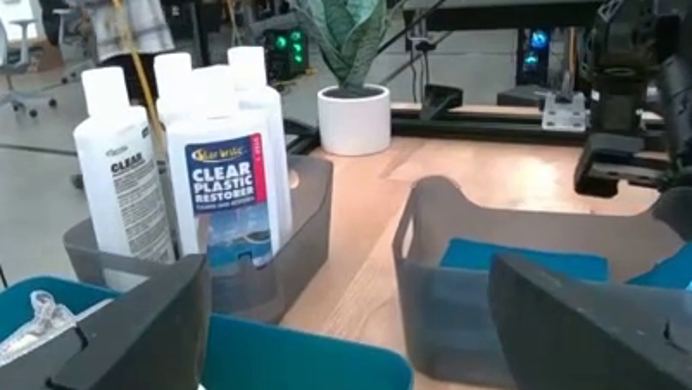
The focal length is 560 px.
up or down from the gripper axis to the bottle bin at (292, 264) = down
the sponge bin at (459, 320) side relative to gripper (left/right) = right
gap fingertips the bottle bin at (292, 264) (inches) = 12
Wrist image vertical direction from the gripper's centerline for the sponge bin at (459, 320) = down
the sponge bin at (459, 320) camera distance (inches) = 12
